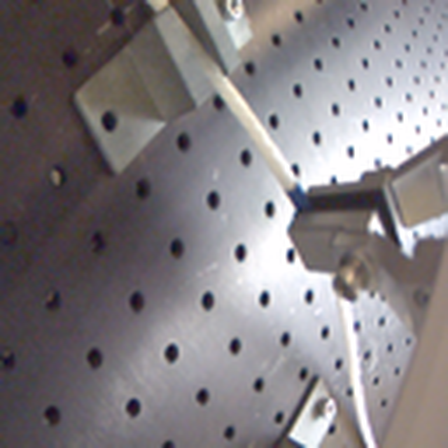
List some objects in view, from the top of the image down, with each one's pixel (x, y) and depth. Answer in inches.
gray metal bracket: [159, 78], 5.0 in
gray metal bracket: [316, 411], 7.9 in

